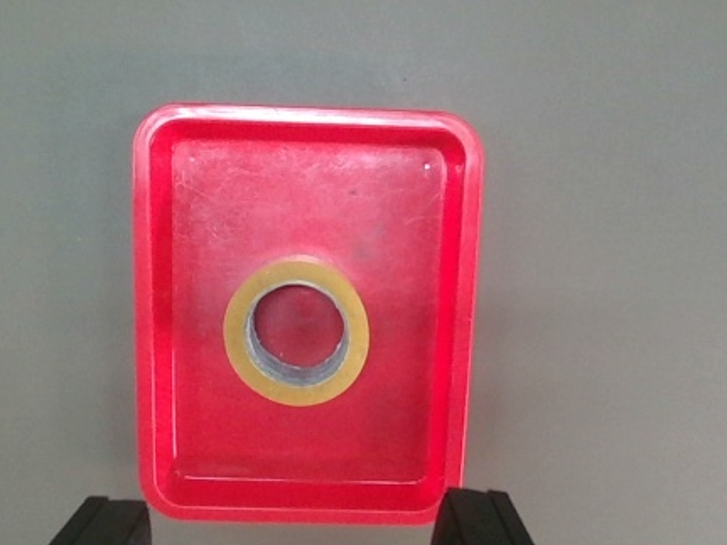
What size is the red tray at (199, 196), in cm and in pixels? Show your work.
Physical size ≈ 33.1 cm
Edge pixels: (300, 521), (309, 108)
Size in pixels = sqrt((309 - 300)^2 + (521 - 108)^2) = 413 px
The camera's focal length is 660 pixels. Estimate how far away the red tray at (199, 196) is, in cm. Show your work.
Depth = focal length * physical size / size in pixels = 660 * 33.1 / 413 = 52.9 cm
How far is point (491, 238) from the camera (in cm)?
53.0
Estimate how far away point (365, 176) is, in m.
0.520
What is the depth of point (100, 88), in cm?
50.8
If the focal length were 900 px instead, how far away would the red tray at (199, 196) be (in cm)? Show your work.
Depth = focal length * physical size / size in pixels = 900 * 33.1 / 413 = 72.1 cm
